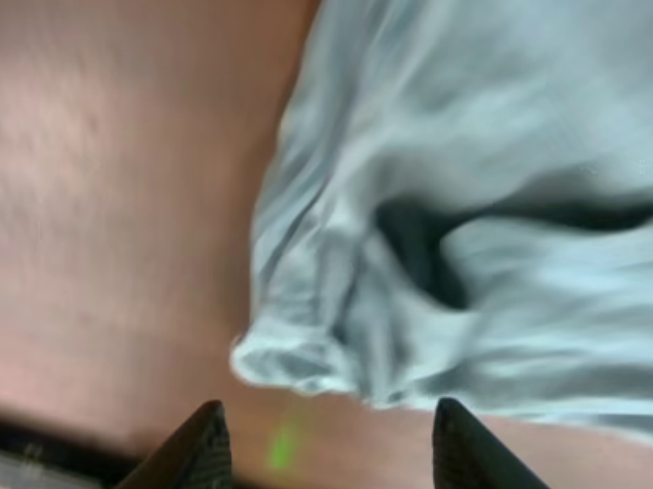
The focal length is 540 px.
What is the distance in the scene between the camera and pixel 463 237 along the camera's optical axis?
182 millimetres

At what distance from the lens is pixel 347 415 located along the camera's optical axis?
0.894 feet

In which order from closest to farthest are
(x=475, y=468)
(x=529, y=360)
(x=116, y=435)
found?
(x=475, y=468), (x=529, y=360), (x=116, y=435)

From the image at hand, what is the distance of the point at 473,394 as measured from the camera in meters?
0.230

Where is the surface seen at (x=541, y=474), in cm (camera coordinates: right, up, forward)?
(11.1, -11.9, 27.5)

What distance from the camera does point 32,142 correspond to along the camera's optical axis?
7.78 inches

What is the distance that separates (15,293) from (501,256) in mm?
226

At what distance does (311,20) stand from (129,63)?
0.061 meters

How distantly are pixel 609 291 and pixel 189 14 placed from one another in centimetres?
16.4

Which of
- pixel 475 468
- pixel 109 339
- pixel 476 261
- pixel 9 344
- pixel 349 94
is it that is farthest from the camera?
pixel 9 344

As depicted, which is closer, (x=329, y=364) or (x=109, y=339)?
(x=329, y=364)

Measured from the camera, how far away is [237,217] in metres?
0.201

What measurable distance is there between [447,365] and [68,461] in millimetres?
278

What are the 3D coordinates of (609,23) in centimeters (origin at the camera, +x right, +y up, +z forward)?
(7.1, 5.5, 13.2)

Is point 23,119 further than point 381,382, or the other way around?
point 381,382

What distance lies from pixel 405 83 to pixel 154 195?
104mm

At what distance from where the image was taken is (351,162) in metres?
0.170

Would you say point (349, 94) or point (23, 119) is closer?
point (349, 94)

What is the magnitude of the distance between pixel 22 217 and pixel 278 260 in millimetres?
113

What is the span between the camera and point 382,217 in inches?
7.23

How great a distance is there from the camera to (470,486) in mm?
70

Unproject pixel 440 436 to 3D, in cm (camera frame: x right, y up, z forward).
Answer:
(1.9, -3.2, 8.8)

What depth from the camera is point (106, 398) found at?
312mm
